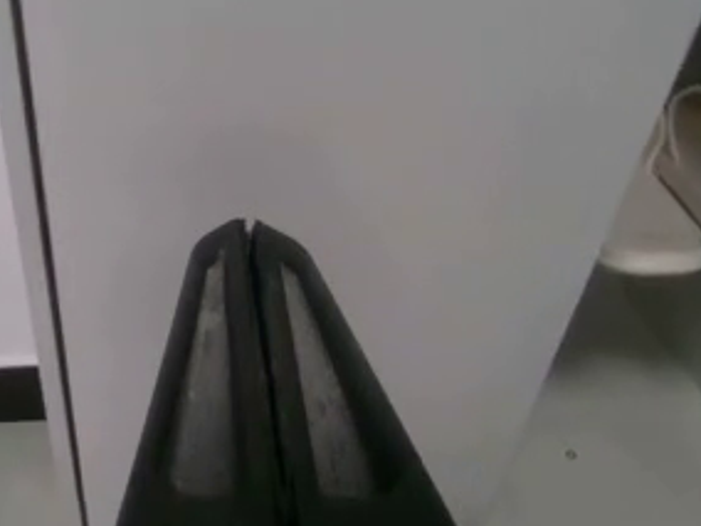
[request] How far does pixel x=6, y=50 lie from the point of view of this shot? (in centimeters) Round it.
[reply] 24 cm
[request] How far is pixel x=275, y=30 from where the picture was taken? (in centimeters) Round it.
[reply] 27 cm
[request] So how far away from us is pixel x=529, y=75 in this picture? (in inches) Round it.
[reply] 12 in
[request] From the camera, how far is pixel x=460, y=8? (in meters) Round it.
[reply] 0.29 m
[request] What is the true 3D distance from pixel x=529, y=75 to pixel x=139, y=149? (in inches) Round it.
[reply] 6 in
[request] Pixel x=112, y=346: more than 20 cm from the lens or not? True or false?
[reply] true
